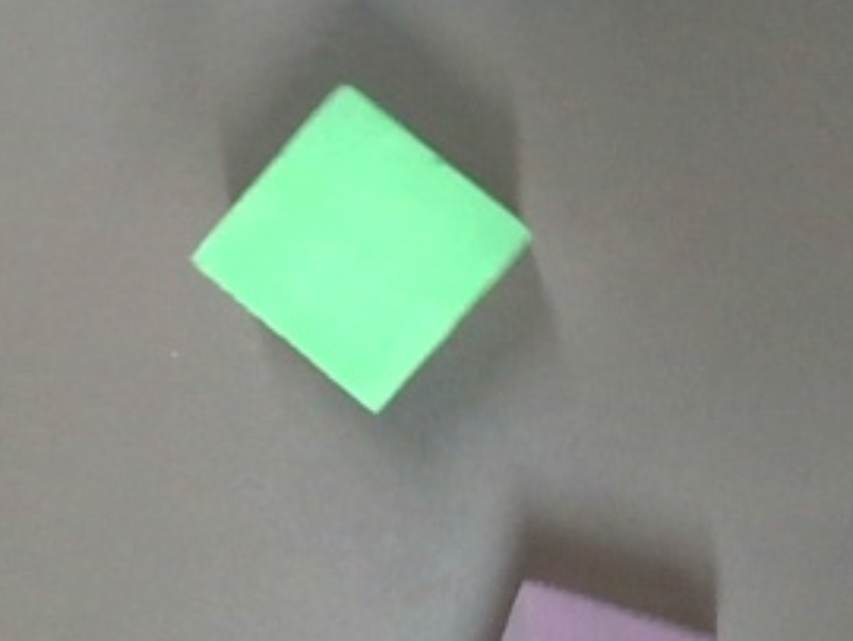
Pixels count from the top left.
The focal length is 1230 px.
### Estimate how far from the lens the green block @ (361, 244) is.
0.305 metres, roughly.

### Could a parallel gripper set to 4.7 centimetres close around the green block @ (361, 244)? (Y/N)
N.

